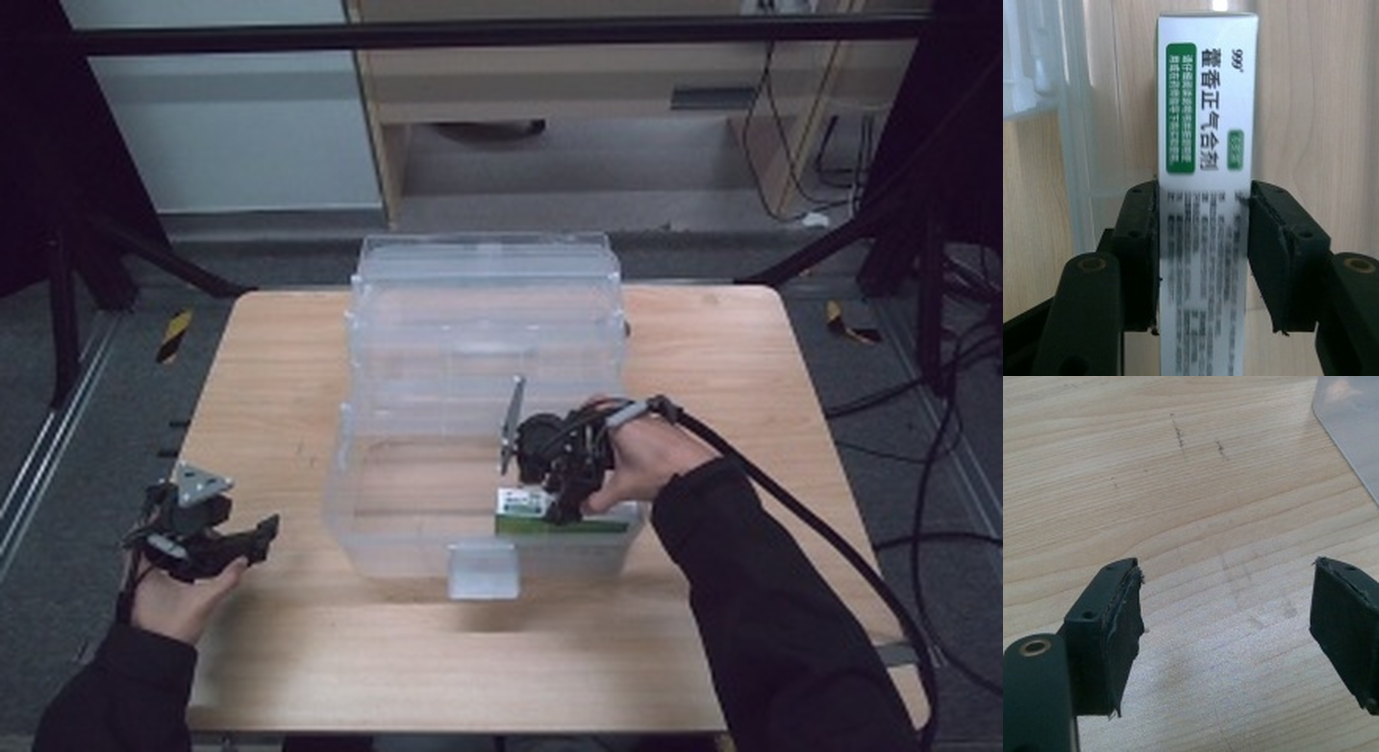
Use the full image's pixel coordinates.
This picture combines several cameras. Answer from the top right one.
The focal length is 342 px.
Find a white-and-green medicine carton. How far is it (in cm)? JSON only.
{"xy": [1207, 118], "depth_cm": 10.0}
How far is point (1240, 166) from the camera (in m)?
0.10
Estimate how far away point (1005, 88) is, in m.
0.13
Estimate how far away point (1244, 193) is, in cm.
8.7
